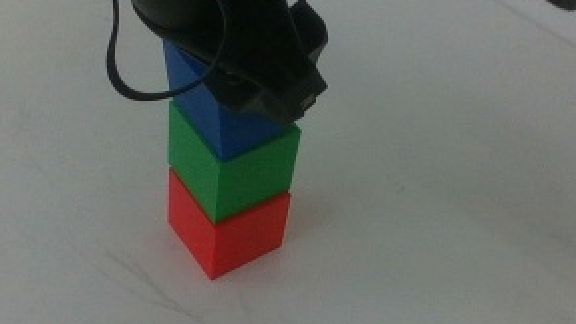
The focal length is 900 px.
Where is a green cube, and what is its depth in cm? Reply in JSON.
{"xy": [239, 183], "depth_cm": 46.8}
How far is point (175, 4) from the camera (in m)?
0.335
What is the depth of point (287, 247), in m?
0.554
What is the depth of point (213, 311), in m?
0.519
